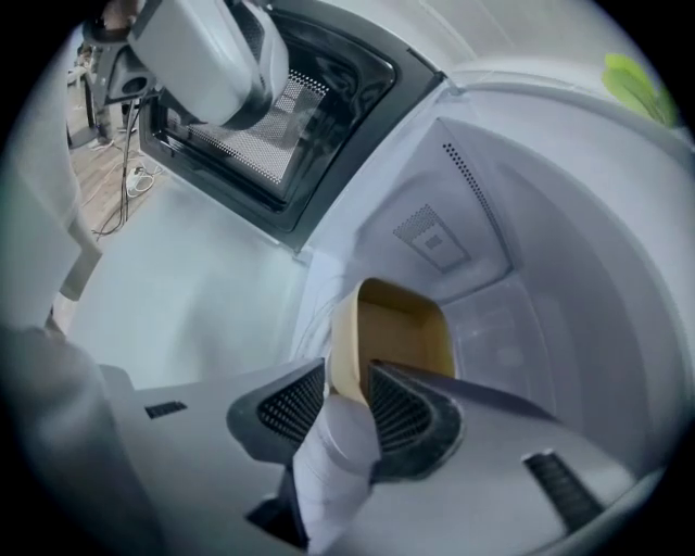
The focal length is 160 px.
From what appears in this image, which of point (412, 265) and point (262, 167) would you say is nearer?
point (262, 167)

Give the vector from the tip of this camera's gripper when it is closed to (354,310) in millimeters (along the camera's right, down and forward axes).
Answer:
(11, -27, 28)

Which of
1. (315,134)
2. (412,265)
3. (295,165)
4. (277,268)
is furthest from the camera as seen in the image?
(412,265)

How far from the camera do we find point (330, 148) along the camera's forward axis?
4.55 inches

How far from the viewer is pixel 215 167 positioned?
14.5 centimetres

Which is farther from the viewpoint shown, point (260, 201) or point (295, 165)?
point (260, 201)

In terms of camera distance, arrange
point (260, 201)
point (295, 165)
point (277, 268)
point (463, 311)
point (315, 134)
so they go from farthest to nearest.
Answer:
point (463, 311) → point (277, 268) → point (260, 201) → point (295, 165) → point (315, 134)

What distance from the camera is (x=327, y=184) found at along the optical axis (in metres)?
0.14

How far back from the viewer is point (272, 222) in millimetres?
186

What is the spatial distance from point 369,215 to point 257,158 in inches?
5.49

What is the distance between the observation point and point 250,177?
0.513 feet

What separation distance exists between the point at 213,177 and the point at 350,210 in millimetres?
180

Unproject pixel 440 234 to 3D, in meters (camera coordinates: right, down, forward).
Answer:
(0.114, -0.057, 0.186)

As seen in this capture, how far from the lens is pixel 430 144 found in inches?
3.51

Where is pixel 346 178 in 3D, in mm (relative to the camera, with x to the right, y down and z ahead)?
(-3, -89, 132)

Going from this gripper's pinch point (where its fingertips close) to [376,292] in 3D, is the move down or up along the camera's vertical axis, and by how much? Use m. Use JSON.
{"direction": "up", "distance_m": 0.039}

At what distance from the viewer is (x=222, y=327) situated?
14.3 centimetres

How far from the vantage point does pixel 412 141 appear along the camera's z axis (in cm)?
9.2

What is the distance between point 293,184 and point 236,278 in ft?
0.42

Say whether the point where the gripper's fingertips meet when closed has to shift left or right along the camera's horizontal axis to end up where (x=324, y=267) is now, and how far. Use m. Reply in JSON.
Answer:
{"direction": "left", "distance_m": 0.024}

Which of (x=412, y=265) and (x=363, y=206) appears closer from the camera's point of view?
(x=363, y=206)

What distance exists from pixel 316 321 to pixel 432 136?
7.33 inches

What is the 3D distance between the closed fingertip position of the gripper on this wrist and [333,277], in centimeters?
10.9

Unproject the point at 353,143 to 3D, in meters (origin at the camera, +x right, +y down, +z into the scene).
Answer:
(0.003, -0.107, 0.108)

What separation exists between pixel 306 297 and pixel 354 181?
0.399ft

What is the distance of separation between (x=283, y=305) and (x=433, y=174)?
20.9cm

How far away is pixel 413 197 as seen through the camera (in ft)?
0.48
